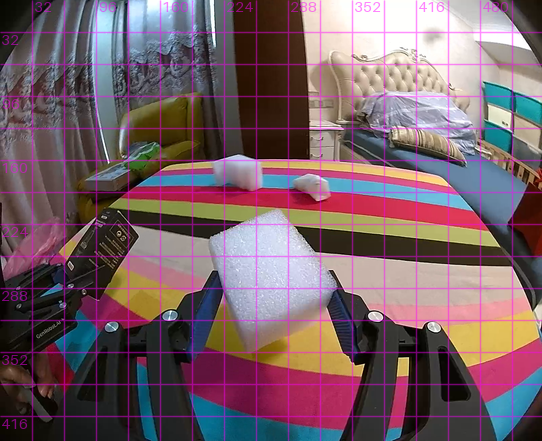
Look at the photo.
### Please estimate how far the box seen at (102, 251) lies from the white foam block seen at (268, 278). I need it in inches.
Around 6 in, point to point.

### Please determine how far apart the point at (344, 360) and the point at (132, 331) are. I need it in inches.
approx 6 in

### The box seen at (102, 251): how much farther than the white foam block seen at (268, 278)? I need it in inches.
I'd say 2 in.

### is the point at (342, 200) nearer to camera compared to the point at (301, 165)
yes

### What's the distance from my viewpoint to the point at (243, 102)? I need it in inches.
27 in.

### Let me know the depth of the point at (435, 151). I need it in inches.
Roughly 37 in from the viewpoint.

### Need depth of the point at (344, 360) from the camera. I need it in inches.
Roughly 5 in from the viewpoint.

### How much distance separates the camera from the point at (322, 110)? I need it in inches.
68 in or so.

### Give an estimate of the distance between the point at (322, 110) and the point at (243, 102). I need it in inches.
My estimate is 53 in.

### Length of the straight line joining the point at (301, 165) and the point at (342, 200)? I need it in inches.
Just about 7 in.

